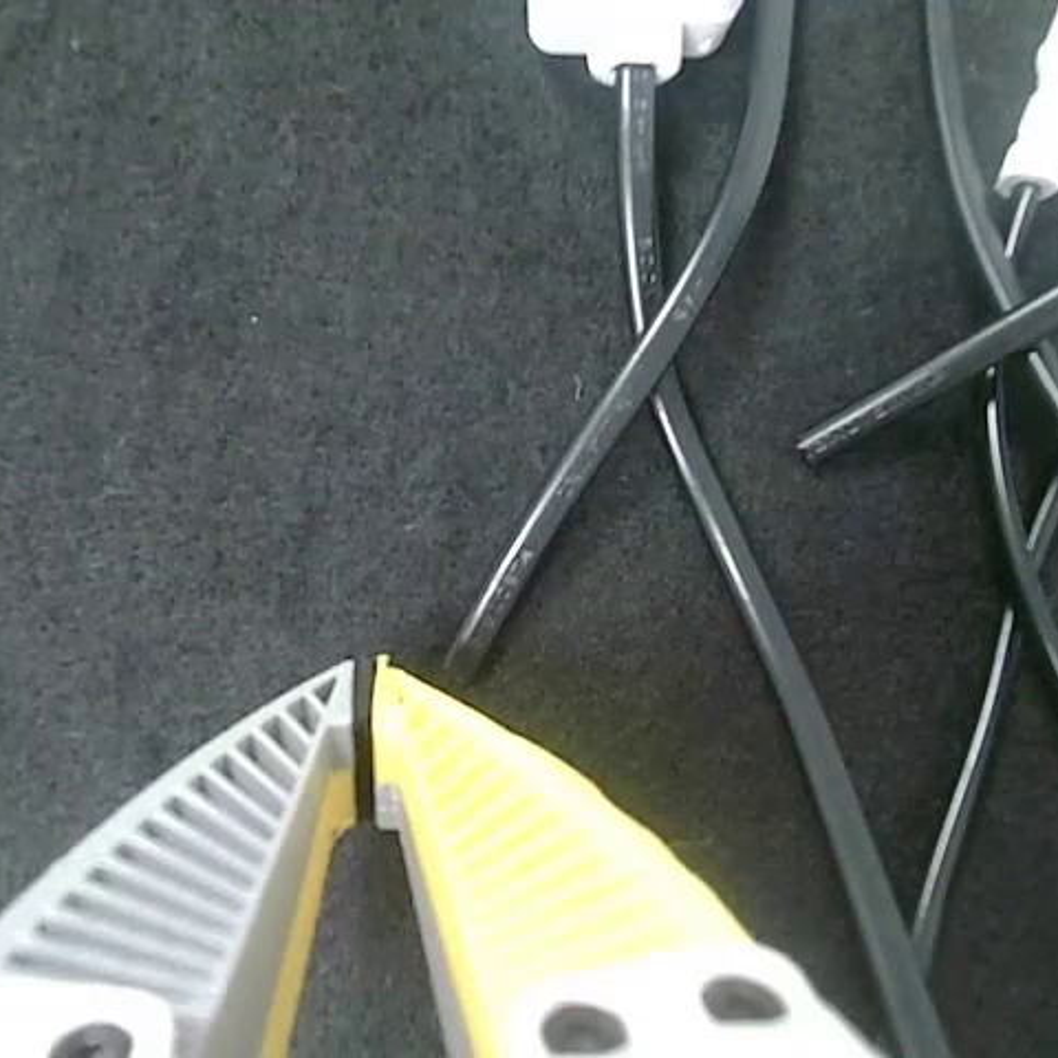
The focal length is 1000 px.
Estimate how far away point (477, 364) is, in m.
0.14
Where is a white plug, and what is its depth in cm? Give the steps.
Position in the image: (662, 38)
Endpoints: (534, 42), (721, 42)
Size in the image = 721 - 534 = 187 px
Physical size ≈ 2.5 cm
Distance = focal length * physical size / size in the image = 1000 * 2.5 / 187 = 13.4 cm
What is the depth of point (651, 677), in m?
0.14
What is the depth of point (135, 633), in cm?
13.9
